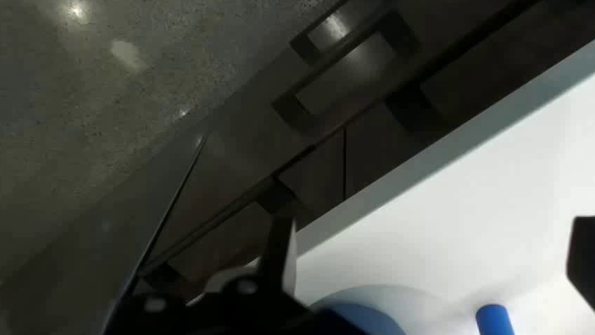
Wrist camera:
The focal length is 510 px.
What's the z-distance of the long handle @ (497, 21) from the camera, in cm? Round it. Looks like 46 cm.
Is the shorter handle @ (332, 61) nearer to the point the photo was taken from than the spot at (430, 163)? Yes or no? no
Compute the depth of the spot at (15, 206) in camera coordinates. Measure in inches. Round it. Close to 62 in.
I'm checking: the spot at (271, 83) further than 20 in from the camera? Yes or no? yes
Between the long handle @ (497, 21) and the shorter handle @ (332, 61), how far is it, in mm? That's roughly 281 mm.
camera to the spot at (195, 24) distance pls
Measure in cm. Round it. Looks like 121 cm.
